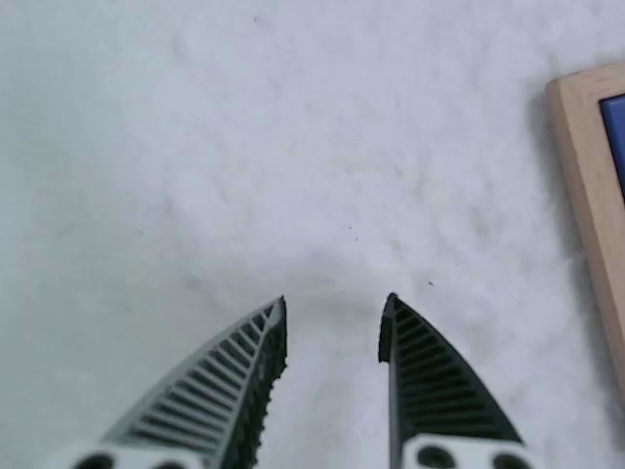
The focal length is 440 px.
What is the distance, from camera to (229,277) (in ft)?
0.471

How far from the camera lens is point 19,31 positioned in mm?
150

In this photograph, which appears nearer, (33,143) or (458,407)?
(458,407)

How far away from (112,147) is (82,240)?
0.033m

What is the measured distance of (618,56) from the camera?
13.2 centimetres

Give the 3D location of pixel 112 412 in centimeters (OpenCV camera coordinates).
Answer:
(-6.7, 6.0, 14.8)

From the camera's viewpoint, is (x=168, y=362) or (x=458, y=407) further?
(x=168, y=362)

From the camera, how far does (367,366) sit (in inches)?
5.50

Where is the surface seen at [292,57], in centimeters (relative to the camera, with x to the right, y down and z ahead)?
(-0.7, -5.6, 14.1)

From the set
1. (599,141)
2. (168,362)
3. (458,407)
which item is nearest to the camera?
(458,407)

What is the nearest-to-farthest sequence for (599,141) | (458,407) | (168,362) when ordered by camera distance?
(458,407)
(599,141)
(168,362)

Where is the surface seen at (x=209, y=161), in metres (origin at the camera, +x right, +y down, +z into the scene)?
(-0.034, -0.024, 0.144)

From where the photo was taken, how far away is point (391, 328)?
11.2 centimetres

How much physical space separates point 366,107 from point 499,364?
0.294 ft

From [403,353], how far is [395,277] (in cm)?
3.8

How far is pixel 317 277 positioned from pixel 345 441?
2.06 inches

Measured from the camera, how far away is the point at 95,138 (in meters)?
0.148

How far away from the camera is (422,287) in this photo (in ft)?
0.453

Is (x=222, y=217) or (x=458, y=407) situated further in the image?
(x=222, y=217)

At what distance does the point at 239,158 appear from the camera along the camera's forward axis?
5.63 inches

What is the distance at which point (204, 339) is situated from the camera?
0.475ft

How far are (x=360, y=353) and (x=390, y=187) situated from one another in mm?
53
